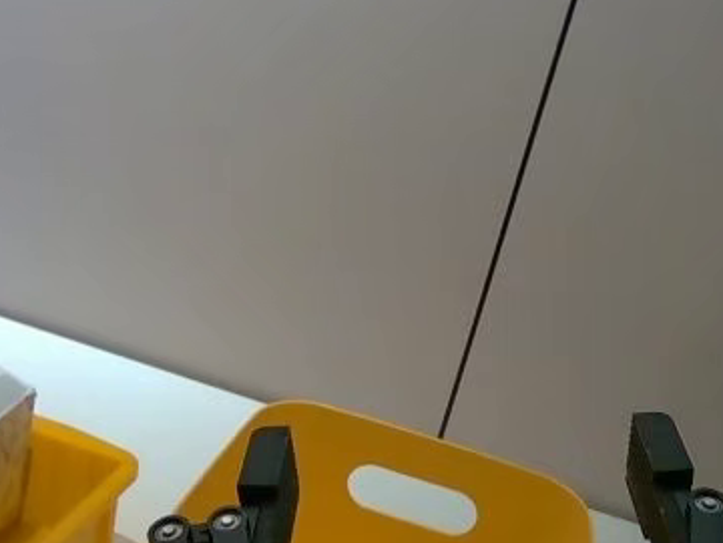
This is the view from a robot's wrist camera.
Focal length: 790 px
> In terms of depth, which comes first from the camera: point <565, 206> or point <81, 447>?
Point <81, 447>.
> Next, the distance between point <621, 31> and point <521, 427>.
Roughly 12.6 in.
> Camera distance of point <621, 31>?
Roughly 20.6 in.
> Point <215, 537> is how far from the camera?
Roughly 6.0 in.
> What is the depth value of point <521, 427>?
Roughly 25.6 in.
> distance from camera to point <406, 348>?
Roughly 25.5 in.
> Need depth of point <551, 1> from the camera.
Roughly 20.8 in.
